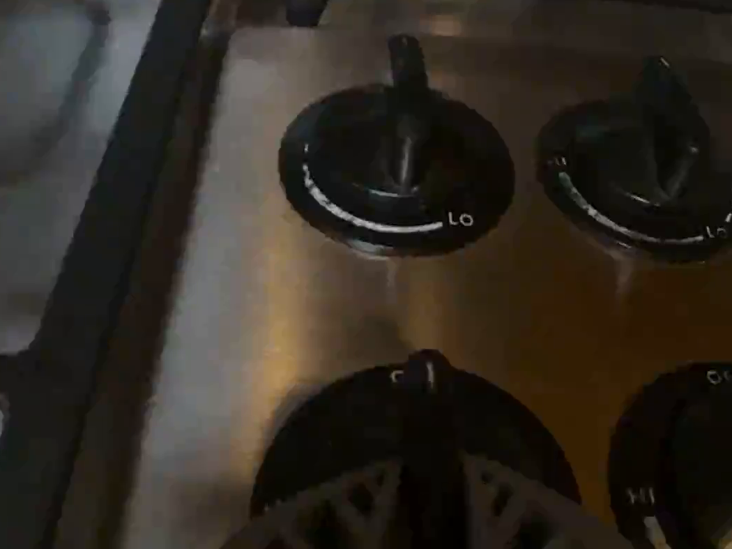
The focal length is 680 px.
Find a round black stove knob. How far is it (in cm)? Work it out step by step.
Position in the image: (631, 170)
Endpoints: (574, 220), (710, 139)
Size in the image = sqrt((710 - 574)**2 + (220 - 139)**2) = 158 px
Physical size ~ 4.2 cm
Depth = focal length * physical size / size in the image = 680 * 4.2 / 158 = 18.1 cm
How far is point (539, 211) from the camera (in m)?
0.194
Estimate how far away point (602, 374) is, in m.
0.163
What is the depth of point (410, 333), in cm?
16.5
